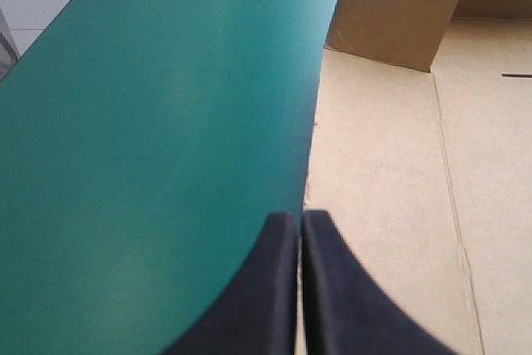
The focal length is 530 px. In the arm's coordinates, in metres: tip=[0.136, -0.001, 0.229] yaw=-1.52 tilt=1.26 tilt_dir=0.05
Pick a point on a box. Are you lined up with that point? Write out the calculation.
Box: pixel (473, 166)
Spot straight below the gripper: below the image
Error right in the image ≈ 0.129 m
Error up in the image ≈ 0.194 m
Image right, in the arm's axes = (cos(yaw), sin(yaw)) = (cos(-1.52), sin(-1.52)) = (0.051, -0.999)
Image up, in the arm's axes = (-sin(yaw), cos(yaw)) = (0.999, 0.051)
Move = error right × image right + error up × image up = 0.129 × (0.051, -0.999) + 0.194 × (0.999, 0.051) = (0.200, -0.119) m
New position = tip + move = (0.136, -0.001) + (0.200, -0.119) = (0.336, -0.120) m
Distance to move = √(0.200² + (-0.119)²) = 0.233 m
Lined up (within 0.02 m)? 0.233 ≥ 0.02, so no
